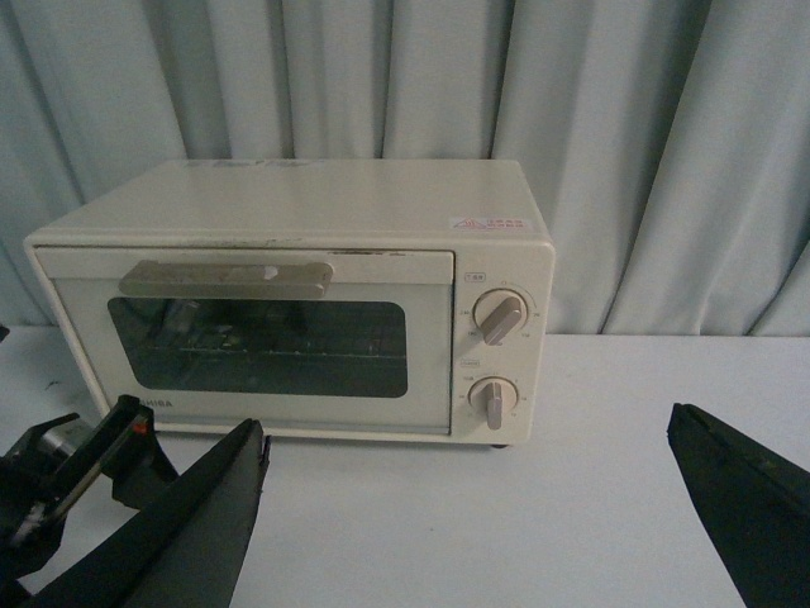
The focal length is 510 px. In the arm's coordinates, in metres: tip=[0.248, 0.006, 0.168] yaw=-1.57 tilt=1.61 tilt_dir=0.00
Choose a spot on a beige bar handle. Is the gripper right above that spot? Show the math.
Beige bar handle: at (228, 276)
Where the gripper would land: below the image
Gap right in the image ≈ -0.120 m
Gap up in the image ≈ 0.211 m
Image right, in the arm's axes = (cos(yaw), sin(yaw)) = (cos(-1.57), sin(-1.57)) = (0.001, -1.000)
Image up, in the arm's axes = (-sin(yaw), cos(yaw)) = (1.000, 0.001)
Move = gap right × image right + gap up × image up = -0.120 × (0.001, -1.000) + 0.211 × (1.000, 0.001) = (0.211, 0.120) m
Goal = tip + move = (0.248, 0.006) + (0.211, 0.120) = (0.459, 0.126) m
Distance to move = √(0.211² + 0.120²) = 0.243 m
Lined up (within 0.02 m)? 0.243 ≥ 0.02, so no
